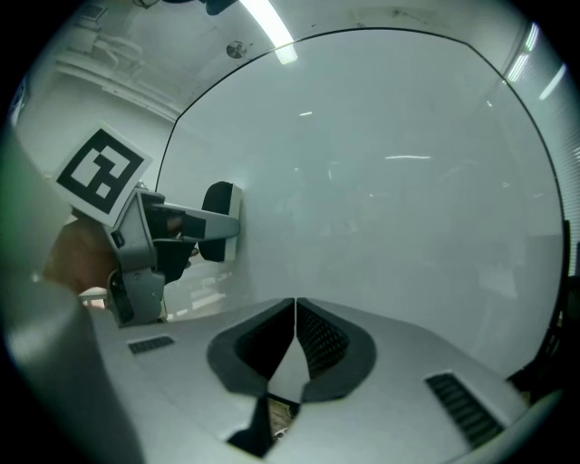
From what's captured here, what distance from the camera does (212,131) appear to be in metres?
0.252

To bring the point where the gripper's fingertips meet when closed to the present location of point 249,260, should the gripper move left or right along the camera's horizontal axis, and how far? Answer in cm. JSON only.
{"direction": "left", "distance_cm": 5.1}

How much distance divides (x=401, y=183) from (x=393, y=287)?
0.107 meters

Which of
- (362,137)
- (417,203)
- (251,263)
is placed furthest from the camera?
(251,263)

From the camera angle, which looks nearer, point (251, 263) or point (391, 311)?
point (391, 311)

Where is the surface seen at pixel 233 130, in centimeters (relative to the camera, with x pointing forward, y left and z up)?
(22.0, 11.5, 19.7)

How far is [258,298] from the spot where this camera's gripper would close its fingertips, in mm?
84

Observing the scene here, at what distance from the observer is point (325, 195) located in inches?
5.74

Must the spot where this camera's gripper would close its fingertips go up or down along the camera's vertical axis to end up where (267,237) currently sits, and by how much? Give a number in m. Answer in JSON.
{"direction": "up", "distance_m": 0.044}

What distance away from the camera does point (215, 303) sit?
8.19 inches

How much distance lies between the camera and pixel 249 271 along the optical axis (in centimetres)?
17.9

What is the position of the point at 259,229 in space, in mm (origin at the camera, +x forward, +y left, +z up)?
(175, 42, 1)

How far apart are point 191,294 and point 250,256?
20.1 cm

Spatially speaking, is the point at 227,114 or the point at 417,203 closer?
the point at 417,203

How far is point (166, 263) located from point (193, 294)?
0.178 m

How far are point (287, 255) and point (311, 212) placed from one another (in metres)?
0.056

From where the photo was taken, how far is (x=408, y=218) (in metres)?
0.112

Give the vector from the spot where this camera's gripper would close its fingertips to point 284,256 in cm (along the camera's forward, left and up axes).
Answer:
(5.4, 0.2, 2.3)

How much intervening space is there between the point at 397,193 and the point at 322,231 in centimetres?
8.9

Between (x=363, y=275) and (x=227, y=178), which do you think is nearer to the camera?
(x=363, y=275)

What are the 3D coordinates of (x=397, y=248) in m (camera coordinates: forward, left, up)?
(0.115, -0.103, -0.018)

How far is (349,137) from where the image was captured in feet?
0.453

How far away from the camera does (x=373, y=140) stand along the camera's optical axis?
0.127m

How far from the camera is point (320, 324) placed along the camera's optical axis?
0.072m

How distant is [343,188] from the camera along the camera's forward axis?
0.139 metres

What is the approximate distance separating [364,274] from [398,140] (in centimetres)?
15.4

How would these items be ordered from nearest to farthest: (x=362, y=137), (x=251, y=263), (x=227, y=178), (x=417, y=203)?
(x=417, y=203) → (x=362, y=137) → (x=251, y=263) → (x=227, y=178)
